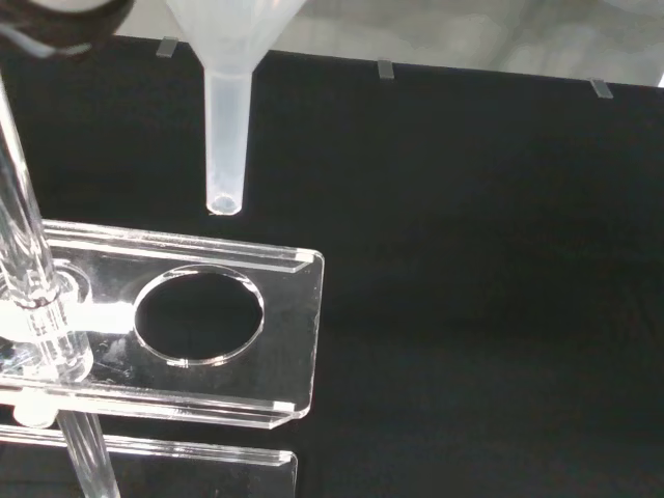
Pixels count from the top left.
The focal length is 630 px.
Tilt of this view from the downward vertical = 47°
